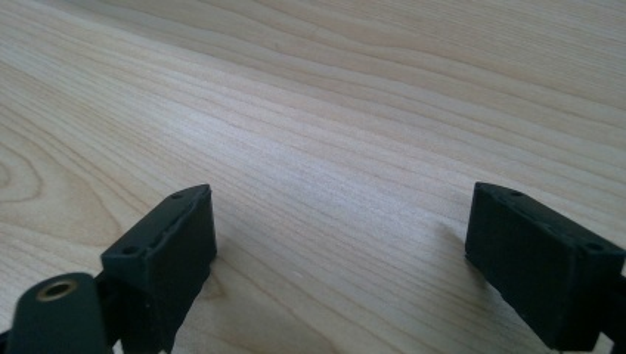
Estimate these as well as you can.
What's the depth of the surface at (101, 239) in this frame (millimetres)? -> 120 millimetres
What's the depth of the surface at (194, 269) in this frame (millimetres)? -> 79 millimetres
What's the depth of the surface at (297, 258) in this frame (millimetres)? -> 117 millimetres
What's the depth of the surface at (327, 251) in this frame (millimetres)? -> 118 millimetres
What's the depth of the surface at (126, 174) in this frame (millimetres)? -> 134 millimetres
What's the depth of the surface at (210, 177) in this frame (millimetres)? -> 133 millimetres
